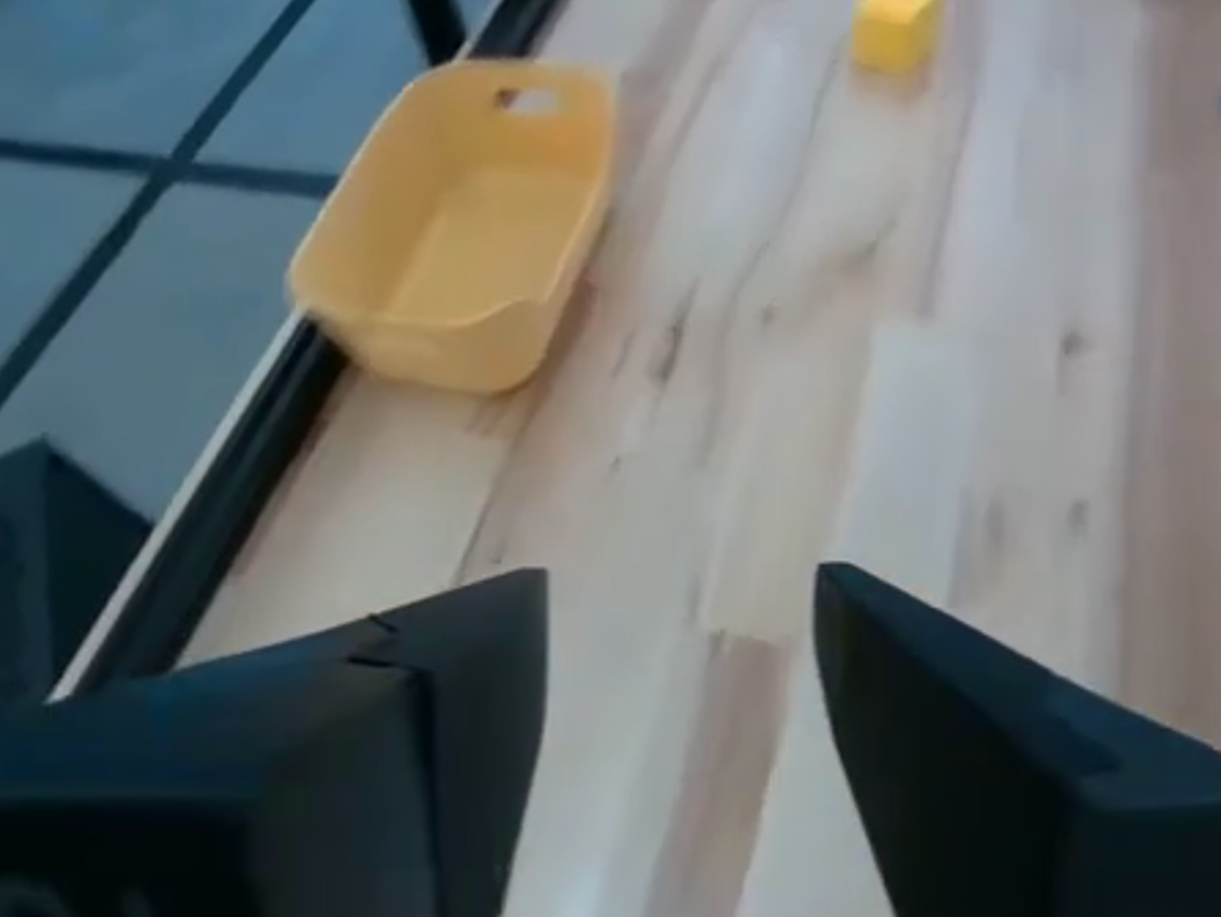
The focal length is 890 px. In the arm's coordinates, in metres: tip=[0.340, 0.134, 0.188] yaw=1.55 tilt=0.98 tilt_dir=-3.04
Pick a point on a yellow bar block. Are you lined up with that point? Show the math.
Yellow bar block: pixel (896, 23)
Where the gripper would land if lowered vertically: (750, 890)
Offset right in the picture ≈ 0.108 m
Offset up in the picture ≈ 0.371 m
Picture right, in the arm's axes = (cos(yaw), sin(yaw)) = (cos(1.55), sin(1.55)) = (0.021, 1.000)
Picture up, in the arm's axes = (-sin(yaw), cos(yaw)) = (-1.000, 0.021)
Move = offset right * picture right + offset up * picture up = 0.108 * (0.021, 1.000) + 0.371 * (-1.000, 0.021) = (-0.369, 0.116) m
Target = tip + move = (0.340, 0.134) + (-0.369, 0.116) = (-0.029, 0.250) m
Length of the move = sqrt((-0.369)^2 + 0.116^2) = 0.387 m
Lined up (within 0.02 m)? 0.387 >= 0.02, so no
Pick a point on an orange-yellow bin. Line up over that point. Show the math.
Orange-yellow bin: pixel (453, 236)
Where the gripper would land if lowered vertically: (750, 890)
Offset right in the picture ≈ -0.116 m
Offset up in the picture ≈ 0.294 m
Picture right, in the arm's axes = (cos(yaw), sin(yaw)) = (cos(1.55), sin(1.55)) = (0.021, 1.000)
Picture up, in the arm's axes = (-sin(yaw), cos(yaw)) = (-1.000, 0.021)
Move = offset right * picture right + offset up * picture up = -0.116 * (0.021, 1.000) + 0.294 * (-1.000, 0.021) = (-0.296, -0.110) m
Target = tip + move = (0.340, 0.134) + (-0.296, -0.110) = (0.044, 0.024) m
Length of the move = sqrt((-0.296)^2 + (-0.110)^2) = 0.316 m
Already lined up (within 0.02 m)? 0.316 >= 0.02, so no
